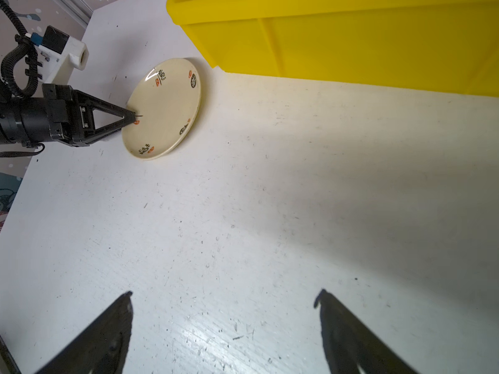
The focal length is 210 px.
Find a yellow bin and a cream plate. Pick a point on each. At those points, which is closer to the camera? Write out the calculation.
Yellow bin: at (447, 45), depth ≈ 13.5 cm
Cream plate: at (164, 102), depth ≈ 33.0 cm
Compare the depths: 13.5 < 33.0
Answer: yellow bin
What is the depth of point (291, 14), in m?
0.151
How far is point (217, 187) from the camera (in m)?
0.246
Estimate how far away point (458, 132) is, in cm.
16.0
